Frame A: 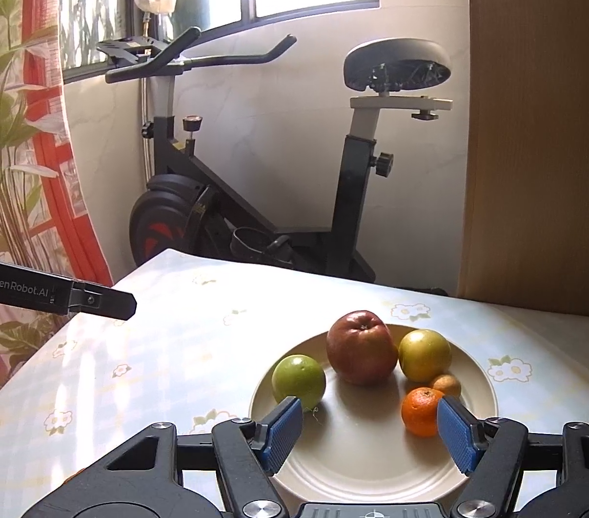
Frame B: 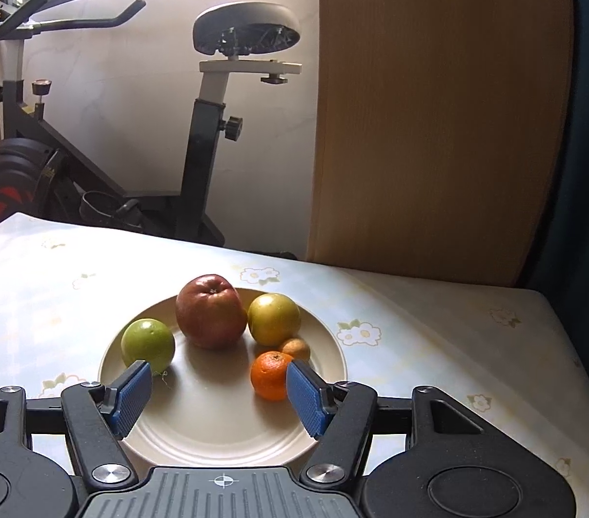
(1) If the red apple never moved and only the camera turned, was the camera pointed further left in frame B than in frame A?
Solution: No
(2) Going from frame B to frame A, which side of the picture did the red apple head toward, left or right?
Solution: Right
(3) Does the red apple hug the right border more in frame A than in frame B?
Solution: Yes
